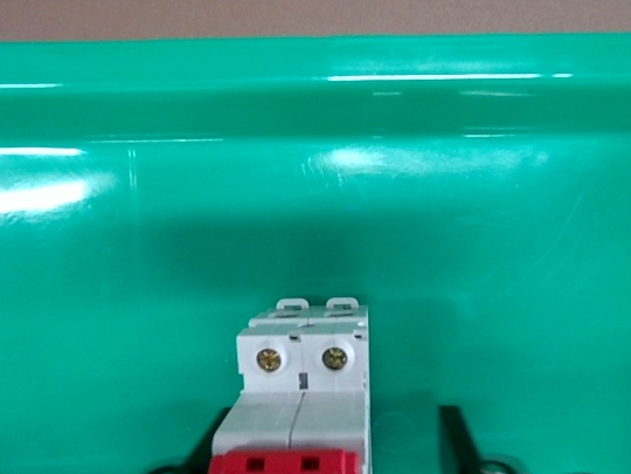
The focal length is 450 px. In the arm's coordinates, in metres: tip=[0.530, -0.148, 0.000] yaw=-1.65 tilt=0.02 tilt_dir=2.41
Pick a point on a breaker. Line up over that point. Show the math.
Breaker: at (300, 398)
Where the gripper would land: (342, 416)
Offset right in the image ≈ -0.008 m
Offset up in the image ≈ 0.027 m
Image right, in the arm's axes = (cos(yaw), sin(yaw)) = (cos(-1.65), sin(-1.65)) = (-0.079, -0.997)
Image up, in the arm's axes = (-sin(yaw), cos(yaw)) = (0.997, -0.079)
Move = offset right × image right + offset up × image up = -0.008 × (-0.079, -0.997) + 0.027 × (0.997, -0.079) = (0.028, 0.006) m
Target = tip + move = (0.530, -0.148) + (0.028, 0.006) = (0.558, -0.142) m
Length of the move = √(0.028² + 0.006²) = 0.029 m
Already lined up (within 0.02 m)? 0.029 ≥ 0.02, so no
